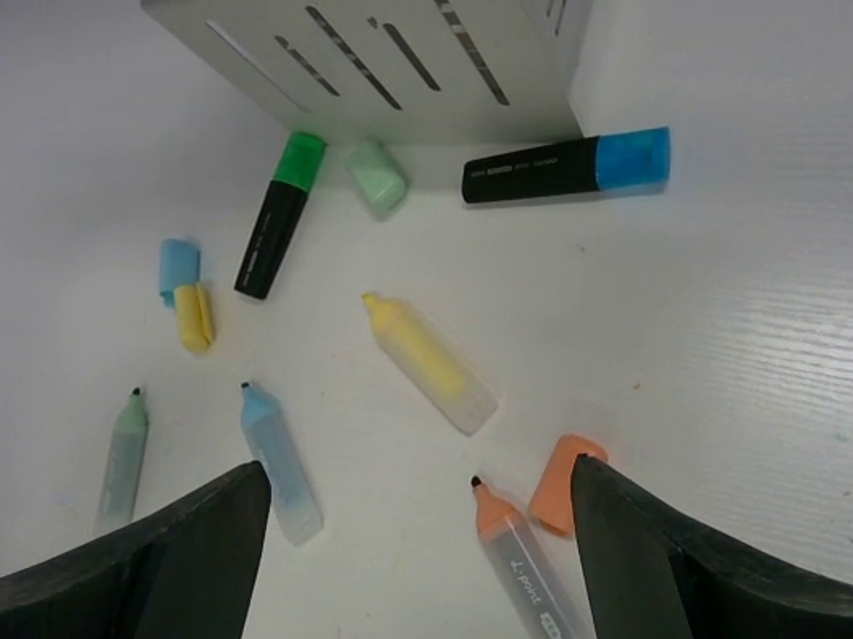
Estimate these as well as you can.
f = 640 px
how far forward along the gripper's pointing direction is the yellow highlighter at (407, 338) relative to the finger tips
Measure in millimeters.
156 mm.
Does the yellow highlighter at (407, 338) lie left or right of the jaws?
Left.
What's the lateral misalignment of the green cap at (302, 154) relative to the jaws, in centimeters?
Left by 7.8 cm.
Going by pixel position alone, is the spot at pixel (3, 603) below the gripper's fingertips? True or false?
True.
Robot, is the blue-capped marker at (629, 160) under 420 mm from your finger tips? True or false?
True.
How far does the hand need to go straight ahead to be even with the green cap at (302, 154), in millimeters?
283 mm.
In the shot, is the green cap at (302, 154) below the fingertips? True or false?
False.
